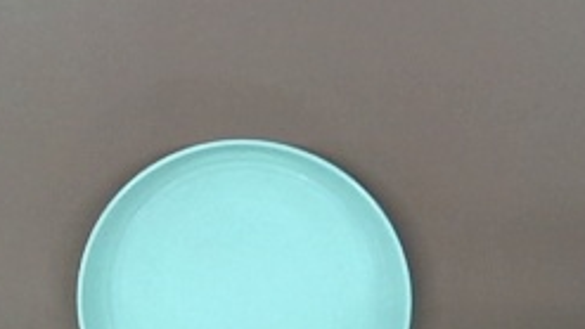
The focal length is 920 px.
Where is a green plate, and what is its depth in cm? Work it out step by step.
Position in the image: (245, 299)
Edges: (76, 301), (413, 301)
Apparent span = 413 - 76 = 337 px
True span ~ 20.1 cm
Distance = focal length * true span / apparent span = 920 * 20.1 / 337 = 54.9 cm
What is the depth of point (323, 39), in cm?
54.7
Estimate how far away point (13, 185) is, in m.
0.566
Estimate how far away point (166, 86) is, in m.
0.554
